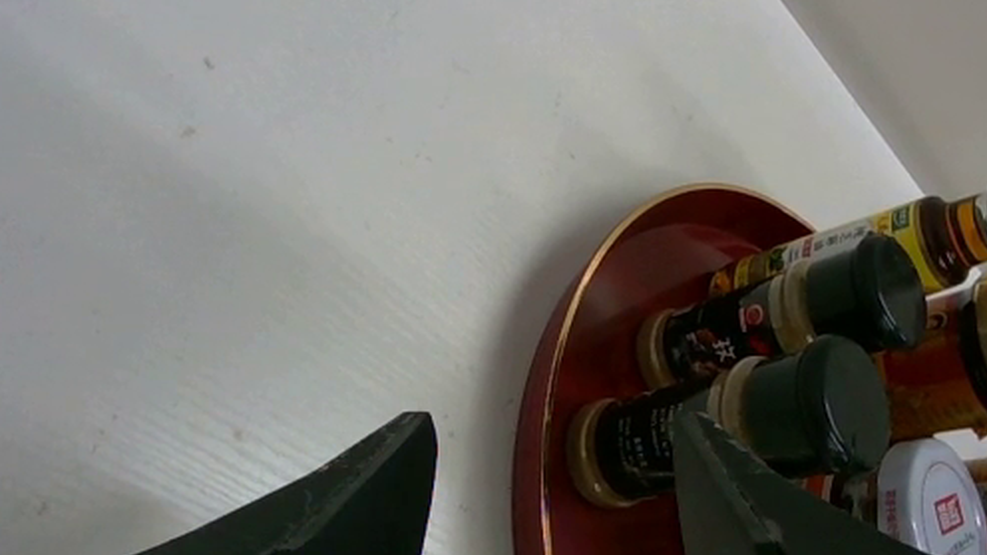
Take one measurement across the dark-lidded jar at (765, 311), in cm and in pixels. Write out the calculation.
Actual span ~ 10.6 cm
Edge pixels: (640, 331), (923, 286)
Span in pixels = sqrt((923 - 640)**2 + (331 - 286)**2) = 287 px
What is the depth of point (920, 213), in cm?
29.4
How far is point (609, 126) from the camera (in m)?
0.350
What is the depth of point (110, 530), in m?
0.181
